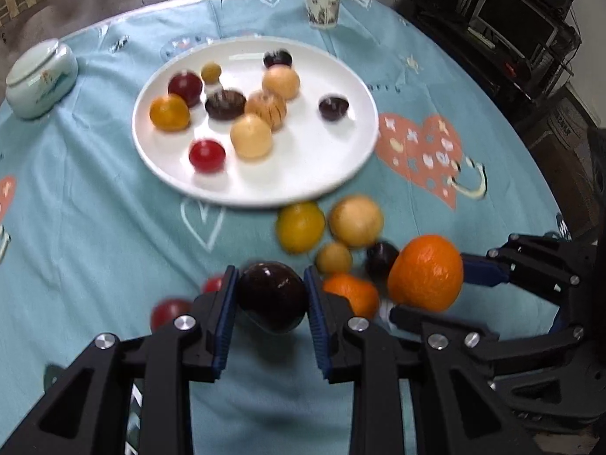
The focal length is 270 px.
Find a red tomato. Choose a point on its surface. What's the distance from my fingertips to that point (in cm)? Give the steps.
Where the fingertips would meet: pixel (269, 273), depth: about 13.1 cm
Red tomato: pixel (208, 154), depth: about 22.1 cm
Ahead = object depth - fingertip depth = 22.1 - 13.1 = 9.0 cm
Right of the fingertips: about -5.2 cm
Down from the fingertips: about -7.6 cm
Straight-line distance = sqrt(ahead^2 + right^2 + down^2) = sqrt(9.0^2 + (-5.2)^2 + (-7.6)^2) = 12.9 cm
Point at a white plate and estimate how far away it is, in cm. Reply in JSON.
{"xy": [315, 154], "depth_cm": 25.6}
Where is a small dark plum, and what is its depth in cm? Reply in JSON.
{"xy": [273, 296], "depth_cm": 10.5}
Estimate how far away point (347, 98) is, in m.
0.29
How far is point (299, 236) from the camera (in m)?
0.20
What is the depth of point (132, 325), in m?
0.18
